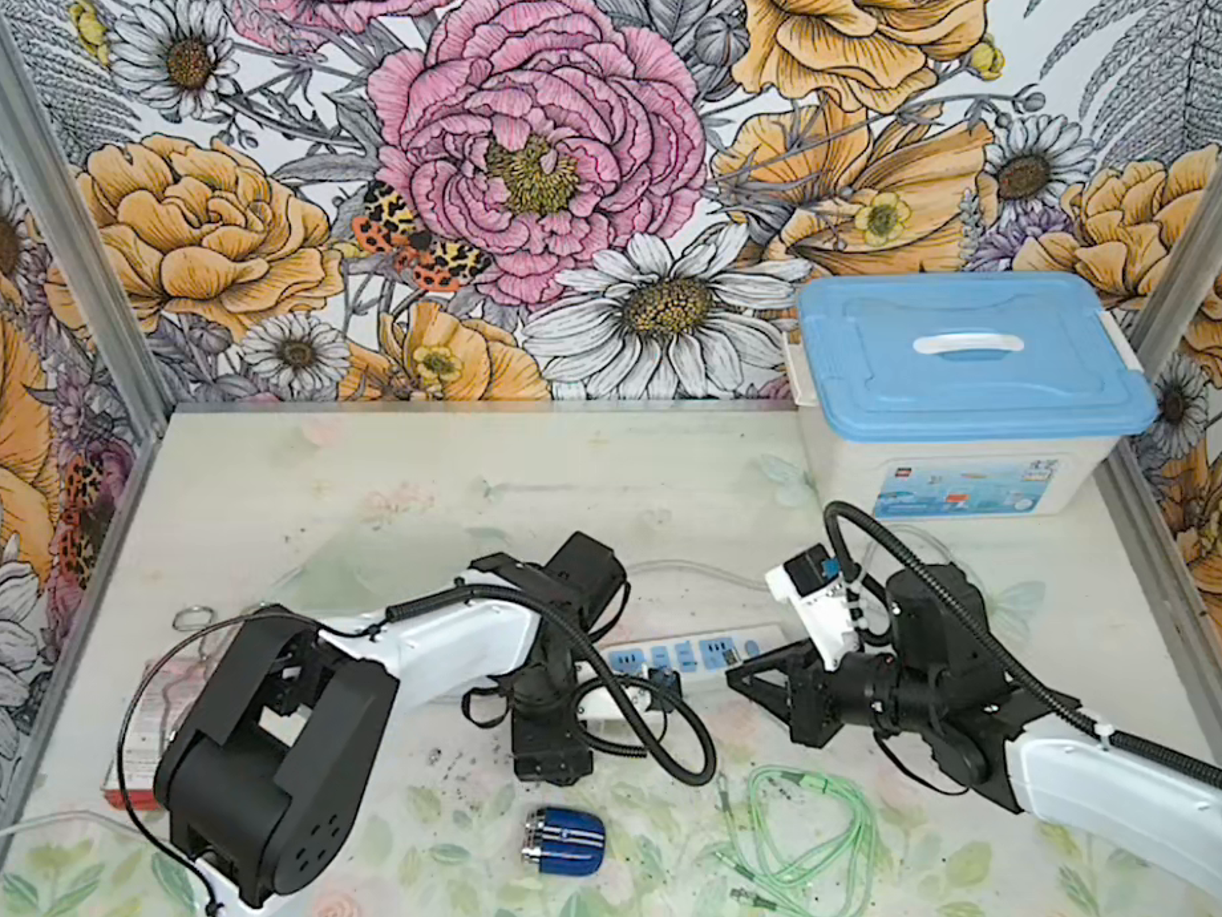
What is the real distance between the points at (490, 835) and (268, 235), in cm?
67.1
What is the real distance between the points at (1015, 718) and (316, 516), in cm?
77.1
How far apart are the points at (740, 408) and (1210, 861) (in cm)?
85.1
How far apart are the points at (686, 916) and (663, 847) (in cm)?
6.2
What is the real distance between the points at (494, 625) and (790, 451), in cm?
63.1
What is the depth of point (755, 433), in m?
1.23
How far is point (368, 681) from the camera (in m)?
0.53
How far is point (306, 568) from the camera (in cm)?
109.5
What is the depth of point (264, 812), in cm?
51.3
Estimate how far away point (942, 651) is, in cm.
70.3
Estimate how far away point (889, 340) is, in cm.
105.9
